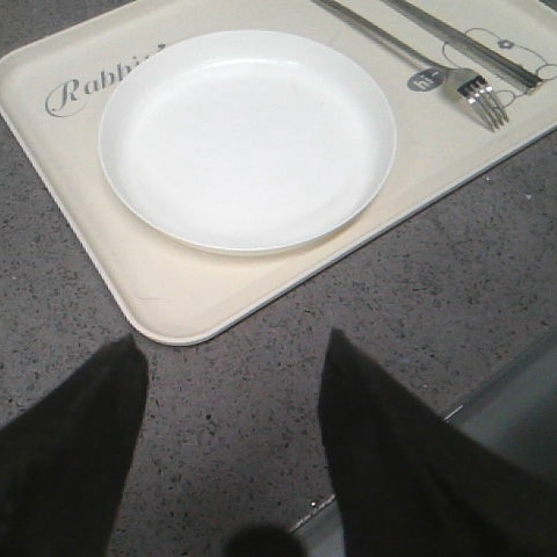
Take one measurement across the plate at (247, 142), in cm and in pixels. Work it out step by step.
Physical span ~ 18.2 cm
Opposite edges: (99, 142), (395, 142)
Span in pixels = 395 - 99 = 296 px
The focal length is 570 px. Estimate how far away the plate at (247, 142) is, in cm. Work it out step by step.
Depth = focal length * physical span / span in pixels = 570 * 18.2 / 296 = 35.0 cm
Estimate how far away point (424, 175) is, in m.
0.35
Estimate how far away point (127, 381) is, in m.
0.11
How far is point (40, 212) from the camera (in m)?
0.35
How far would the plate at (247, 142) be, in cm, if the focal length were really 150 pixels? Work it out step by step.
Depth = focal length * physical span / span in pixels = 150 * 18.2 / 296 = 9.2 cm
